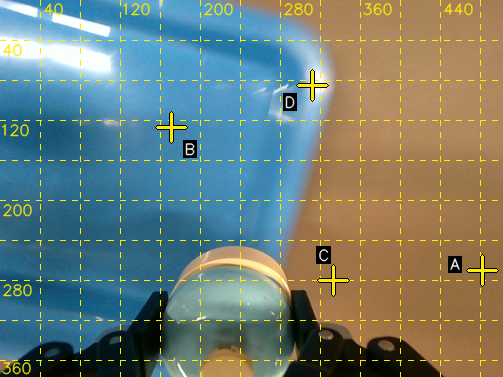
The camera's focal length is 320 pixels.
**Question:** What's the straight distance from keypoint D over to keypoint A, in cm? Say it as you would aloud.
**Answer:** Twenty-one centimetres

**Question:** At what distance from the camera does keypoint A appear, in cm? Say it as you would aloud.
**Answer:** Twenty-five centimetres

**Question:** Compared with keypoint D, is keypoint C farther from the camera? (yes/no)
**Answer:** Yes

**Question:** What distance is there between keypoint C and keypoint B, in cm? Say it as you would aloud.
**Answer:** Seventeen centimetres

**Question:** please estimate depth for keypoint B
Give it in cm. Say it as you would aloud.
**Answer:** Twenty-one centimetres

